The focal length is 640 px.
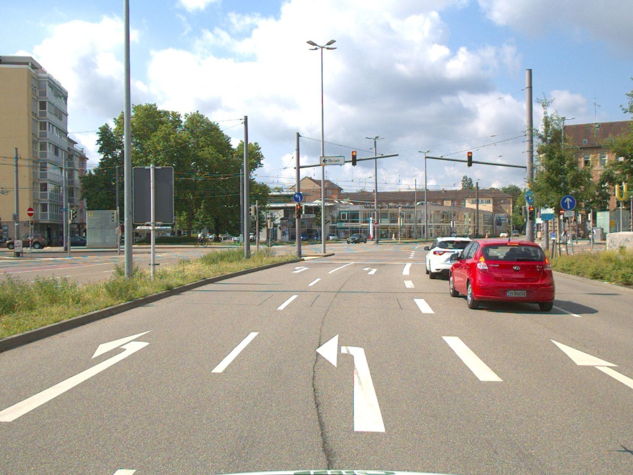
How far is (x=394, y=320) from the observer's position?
1135cm

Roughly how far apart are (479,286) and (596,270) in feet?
35.1

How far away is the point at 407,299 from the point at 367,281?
4.91 m

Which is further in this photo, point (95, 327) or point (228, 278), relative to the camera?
point (228, 278)

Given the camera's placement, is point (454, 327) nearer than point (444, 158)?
Yes

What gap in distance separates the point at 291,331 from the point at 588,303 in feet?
27.0

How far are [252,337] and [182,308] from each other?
394 cm

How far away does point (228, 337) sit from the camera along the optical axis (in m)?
9.43

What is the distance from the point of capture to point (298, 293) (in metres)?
16.2

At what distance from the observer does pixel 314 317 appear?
11.8 m

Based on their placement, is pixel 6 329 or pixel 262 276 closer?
pixel 6 329

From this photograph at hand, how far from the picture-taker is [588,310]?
13.5 metres

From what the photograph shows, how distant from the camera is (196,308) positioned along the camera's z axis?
509 inches

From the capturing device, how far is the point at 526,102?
125 feet

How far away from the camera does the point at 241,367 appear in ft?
23.8

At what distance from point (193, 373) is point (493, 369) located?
11.2 feet

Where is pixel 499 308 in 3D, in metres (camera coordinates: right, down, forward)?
(3.82, 1.42, 13.39)

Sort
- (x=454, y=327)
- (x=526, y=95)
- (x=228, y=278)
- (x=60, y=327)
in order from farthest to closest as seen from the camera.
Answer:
1. (x=526, y=95)
2. (x=228, y=278)
3. (x=454, y=327)
4. (x=60, y=327)

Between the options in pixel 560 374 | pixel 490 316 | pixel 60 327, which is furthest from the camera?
pixel 490 316

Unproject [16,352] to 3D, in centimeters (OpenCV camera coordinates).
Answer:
(-378, 138, 803)

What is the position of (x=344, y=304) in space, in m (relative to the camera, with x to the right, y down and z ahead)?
(0.59, 1.37, 13.66)

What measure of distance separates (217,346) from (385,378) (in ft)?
8.68

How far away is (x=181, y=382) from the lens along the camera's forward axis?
21.9ft
